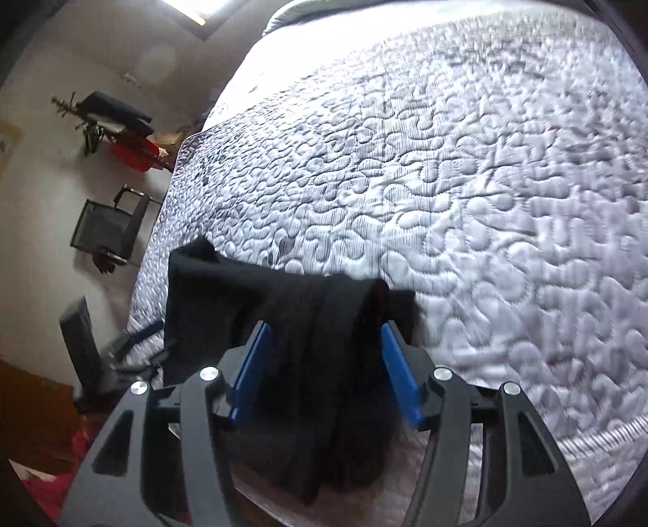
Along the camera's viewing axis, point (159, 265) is forty-nine centimetres out.
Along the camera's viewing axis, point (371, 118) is twenty-five centimetres out.
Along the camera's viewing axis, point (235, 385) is seven centimetres out.
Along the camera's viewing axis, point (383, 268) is nineteen centimetres out.
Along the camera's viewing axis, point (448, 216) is seventeen centimetres out.
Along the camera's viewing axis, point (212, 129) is sixty-five centimetres out.
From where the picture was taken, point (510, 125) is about fifteen centimetres away.
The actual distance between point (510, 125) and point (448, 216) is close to twelve centimetres.
